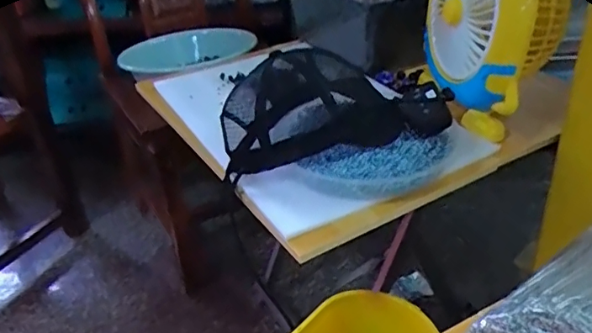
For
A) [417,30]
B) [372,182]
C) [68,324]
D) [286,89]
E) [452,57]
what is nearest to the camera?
[372,182]

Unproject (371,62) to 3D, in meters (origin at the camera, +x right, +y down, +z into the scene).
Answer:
(0.128, -0.176, 0.890)

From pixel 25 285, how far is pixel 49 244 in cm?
11.3

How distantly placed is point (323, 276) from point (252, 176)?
2.196ft

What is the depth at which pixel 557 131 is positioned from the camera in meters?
0.711

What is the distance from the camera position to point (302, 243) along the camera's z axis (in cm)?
56.3

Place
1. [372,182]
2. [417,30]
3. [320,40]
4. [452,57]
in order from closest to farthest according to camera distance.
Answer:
[372,182], [452,57], [417,30], [320,40]

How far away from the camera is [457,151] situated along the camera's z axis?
0.627 m

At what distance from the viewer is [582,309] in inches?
14.58

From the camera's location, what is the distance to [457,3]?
0.698 metres

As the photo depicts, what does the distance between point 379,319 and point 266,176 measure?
0.254 meters

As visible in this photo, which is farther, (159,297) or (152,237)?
(152,237)

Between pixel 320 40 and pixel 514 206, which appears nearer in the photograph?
pixel 320 40

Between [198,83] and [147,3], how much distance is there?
419mm

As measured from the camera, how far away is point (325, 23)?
3.212 feet

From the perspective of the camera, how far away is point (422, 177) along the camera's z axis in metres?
0.589

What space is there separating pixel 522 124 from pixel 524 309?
394 mm

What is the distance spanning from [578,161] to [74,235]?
1234 millimetres

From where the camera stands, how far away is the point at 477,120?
2.336 ft

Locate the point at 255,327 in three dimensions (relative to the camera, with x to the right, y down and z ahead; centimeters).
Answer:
(-8.5, 33.6, 109.3)

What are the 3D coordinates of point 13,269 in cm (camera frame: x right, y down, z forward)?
(-69.4, 25.3, 128.4)

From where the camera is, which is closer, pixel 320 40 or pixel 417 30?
pixel 417 30

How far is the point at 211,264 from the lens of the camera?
1.380 metres
